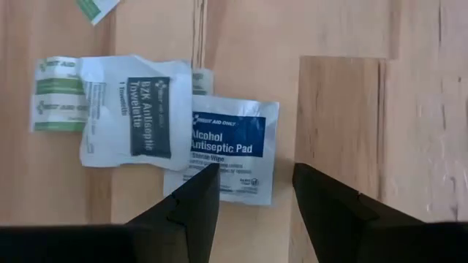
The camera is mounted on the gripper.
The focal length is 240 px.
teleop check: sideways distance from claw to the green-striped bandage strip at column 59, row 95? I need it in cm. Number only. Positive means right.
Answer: -9.3
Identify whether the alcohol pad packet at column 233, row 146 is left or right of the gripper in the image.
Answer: left
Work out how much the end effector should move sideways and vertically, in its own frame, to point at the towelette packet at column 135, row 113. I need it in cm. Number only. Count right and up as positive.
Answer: -5.6, 2.6
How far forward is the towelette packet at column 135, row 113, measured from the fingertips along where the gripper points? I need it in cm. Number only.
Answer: 0.5
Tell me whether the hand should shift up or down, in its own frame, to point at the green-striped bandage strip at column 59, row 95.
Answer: up
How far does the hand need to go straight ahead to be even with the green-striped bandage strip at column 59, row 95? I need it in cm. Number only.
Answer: 1.1
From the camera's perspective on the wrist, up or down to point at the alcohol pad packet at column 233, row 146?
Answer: up
